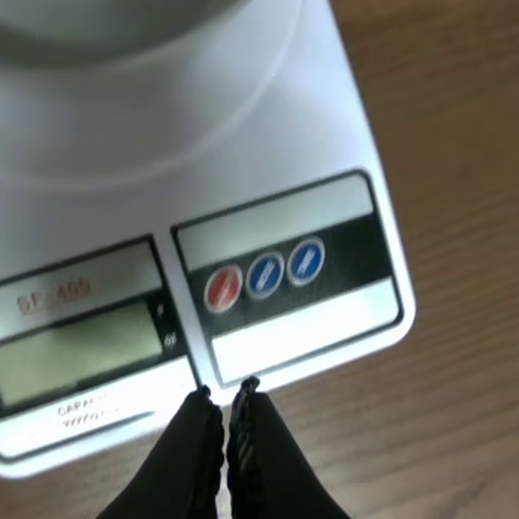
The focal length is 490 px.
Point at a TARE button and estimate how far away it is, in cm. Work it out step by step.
Pixel: (265, 272)
Opposite edges: (265, 253), (265, 298)
Size in pixels = 298 - 253 = 45 px
Actual size ~ 1.5 cm
Distance = focal length * actual size / size in pixels = 490 * 1.5 / 45 = 16.3 cm
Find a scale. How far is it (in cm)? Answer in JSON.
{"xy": [142, 225], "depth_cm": 15.3}
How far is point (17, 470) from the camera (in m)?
0.153
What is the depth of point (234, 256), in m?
0.158
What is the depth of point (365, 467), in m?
0.182
